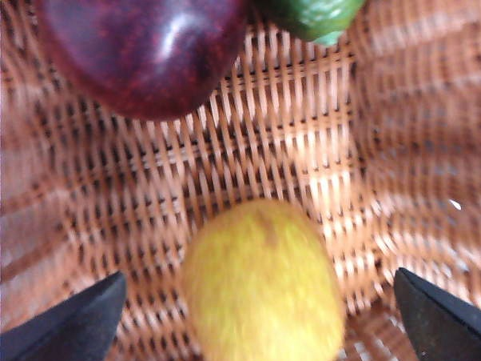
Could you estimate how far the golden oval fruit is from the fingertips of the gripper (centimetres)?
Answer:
0.5 cm.
